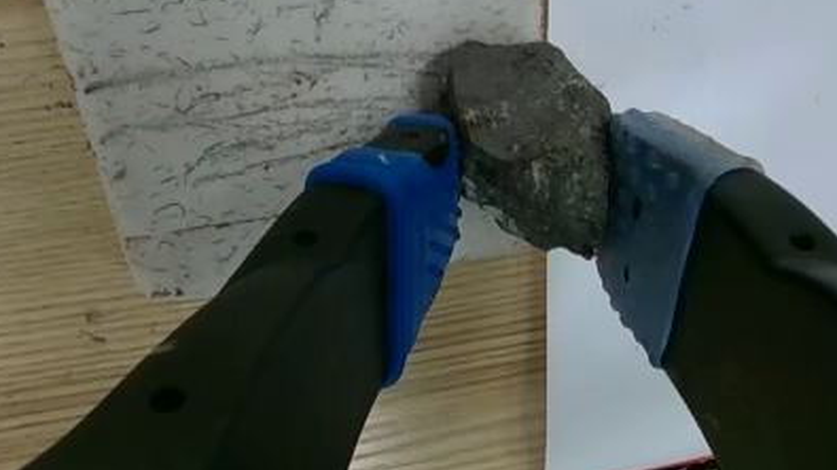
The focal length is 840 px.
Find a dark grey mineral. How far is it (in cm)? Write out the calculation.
Location: (530, 119)
Edge pixels: (465, 150), (609, 150)
Span in pixels = 609 − 465 = 144 px
Actual span ≈ 2.2 cm
Distance = focal length × actual span ÷ span in pixels = 840 × 2.2 ÷ 144 = 12.8 cm
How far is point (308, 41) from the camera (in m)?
0.104
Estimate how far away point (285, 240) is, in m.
0.099
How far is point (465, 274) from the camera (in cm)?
14.3
